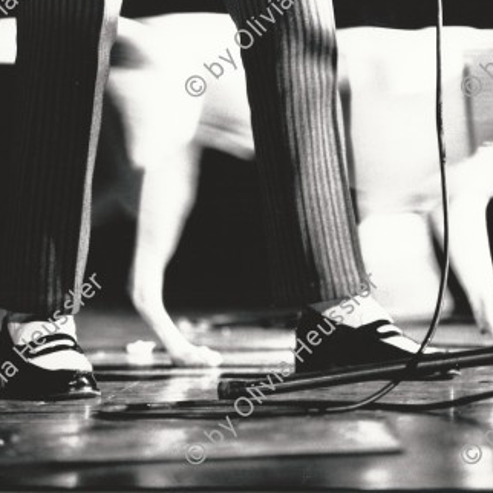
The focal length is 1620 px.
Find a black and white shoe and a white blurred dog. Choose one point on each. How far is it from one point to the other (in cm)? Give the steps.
Black and white shoe: pixel (348, 343), depth ≈ 251.2 cm
White blurred dog: pixel (374, 137), depth ≈ 314.6 cm
Gap in the image plane ≈ 34.9 cm
Depth gap = 314.6 - 251.2 = 63.4 cm
Total distance = √(gap in the image plane² + depth gap²) = √(34.9² + 63.4²) = 72.4 cm
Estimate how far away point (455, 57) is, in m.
3.104
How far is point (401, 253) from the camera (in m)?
3.117
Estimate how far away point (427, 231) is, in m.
3.102
